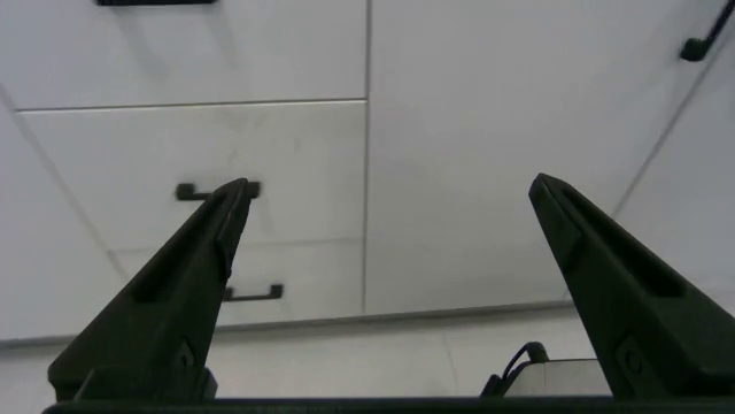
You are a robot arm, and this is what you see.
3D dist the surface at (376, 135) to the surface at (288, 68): 12 cm
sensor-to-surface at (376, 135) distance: 43 cm
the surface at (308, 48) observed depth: 36 cm
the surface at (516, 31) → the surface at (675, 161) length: 33 cm
